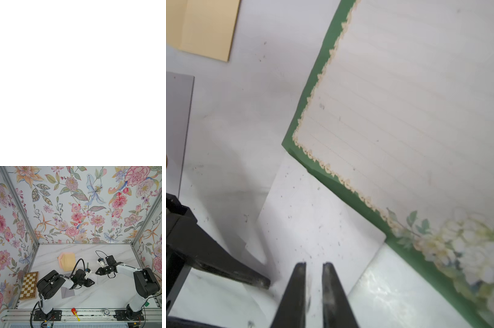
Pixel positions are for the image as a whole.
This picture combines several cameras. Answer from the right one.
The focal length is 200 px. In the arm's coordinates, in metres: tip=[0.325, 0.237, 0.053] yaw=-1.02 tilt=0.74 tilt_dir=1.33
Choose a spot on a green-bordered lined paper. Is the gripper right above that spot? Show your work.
Green-bordered lined paper: pixel (438, 94)
Where the gripper would land: (349, 247)
Error right in the picture ≈ 0.049 m
Error up in the picture ≈ 0.082 m
Picture right, in the arm's axes = (cos(yaw), sin(yaw)) = (cos(-1.02), sin(-1.02)) = (0.523, -0.852)
Picture up, in the arm's axes = (-sin(yaw), cos(yaw)) = (0.852, 0.523)
Move = error right × picture right + error up × picture up = 0.049 × (0.523, -0.852) + 0.082 × (0.852, 0.523) = (0.095, 0.001) m
Goal = tip + move = (0.325, 0.237) + (0.095, 0.001) = (0.420, 0.238) m
Length of the move = √(0.095² + 0.001²) = 0.095 m
Lined up (within 0.02 m)? 0.095 ≥ 0.02, so no
